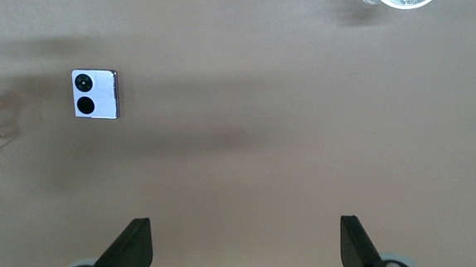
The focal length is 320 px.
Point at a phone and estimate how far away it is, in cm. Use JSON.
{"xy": [94, 86], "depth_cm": 55.1}
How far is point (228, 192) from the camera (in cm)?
60.0
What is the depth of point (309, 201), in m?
0.596
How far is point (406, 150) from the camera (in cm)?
56.8
